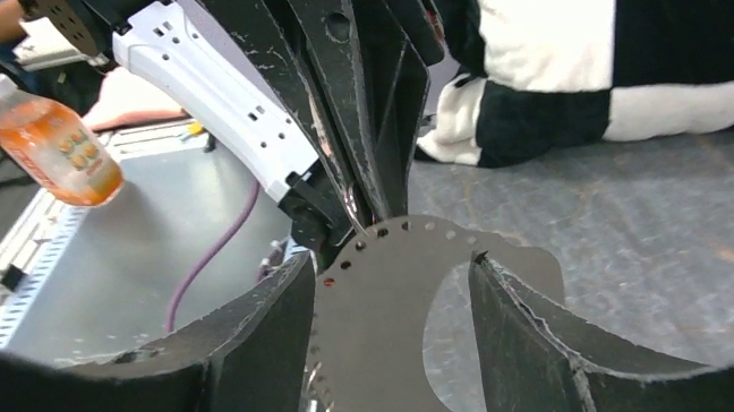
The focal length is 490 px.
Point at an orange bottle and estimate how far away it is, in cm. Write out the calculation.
Position in the image: (61, 148)
Edges: (21, 166), (74, 112)
Size in the image = sqrt((74 - 21)^2 + (166 - 112)^2) = 76 px
True size ≈ 9.9 cm
Distance = focal length * true size / size in the image = 490 * 9.9 / 76 = 63.8 cm
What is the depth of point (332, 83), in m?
0.17
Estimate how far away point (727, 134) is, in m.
0.57
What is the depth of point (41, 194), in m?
0.78
